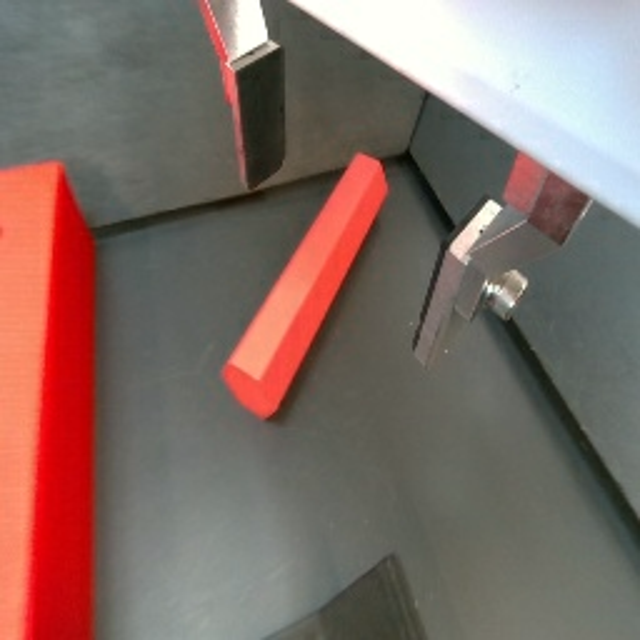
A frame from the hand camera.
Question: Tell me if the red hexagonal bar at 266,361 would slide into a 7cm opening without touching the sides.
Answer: yes

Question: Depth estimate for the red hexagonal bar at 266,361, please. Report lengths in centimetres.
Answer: 18.8

